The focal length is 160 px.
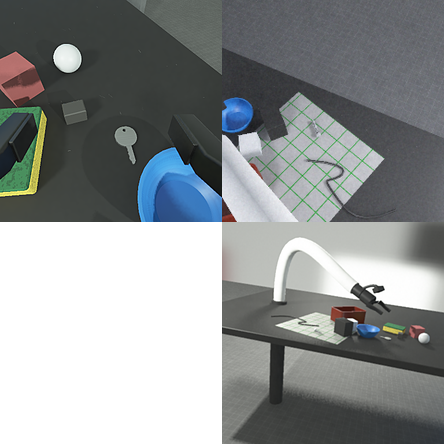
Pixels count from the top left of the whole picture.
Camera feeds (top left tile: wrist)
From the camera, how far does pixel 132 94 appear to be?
234mm

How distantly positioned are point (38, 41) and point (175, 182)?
1.073ft

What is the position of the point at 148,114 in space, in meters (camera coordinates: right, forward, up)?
(0.051, 0.216, -0.005)

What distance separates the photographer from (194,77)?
263mm

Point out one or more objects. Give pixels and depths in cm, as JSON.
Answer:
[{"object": "ball", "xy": [67, 58], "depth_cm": 22.2}, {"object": "block", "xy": [74, 111], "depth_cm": 18.5}, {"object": "key", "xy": [127, 140], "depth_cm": 18.8}, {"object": "bowl", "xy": [179, 194], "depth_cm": 15.8}]

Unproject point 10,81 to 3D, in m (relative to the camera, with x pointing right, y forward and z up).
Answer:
(-0.120, 0.181, 0.035)

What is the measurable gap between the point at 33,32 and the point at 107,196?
338 millimetres

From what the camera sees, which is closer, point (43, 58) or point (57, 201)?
point (57, 201)

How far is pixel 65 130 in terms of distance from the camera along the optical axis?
7.64 inches

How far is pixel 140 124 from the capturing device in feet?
0.68

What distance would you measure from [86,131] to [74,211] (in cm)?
8.5

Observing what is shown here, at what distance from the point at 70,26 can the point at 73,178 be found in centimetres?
31.6

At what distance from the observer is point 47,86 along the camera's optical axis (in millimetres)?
236

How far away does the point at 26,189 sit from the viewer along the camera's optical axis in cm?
13.4

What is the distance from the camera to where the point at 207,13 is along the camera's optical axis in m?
1.93

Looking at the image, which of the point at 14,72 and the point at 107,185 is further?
the point at 14,72

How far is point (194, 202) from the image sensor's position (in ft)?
0.51
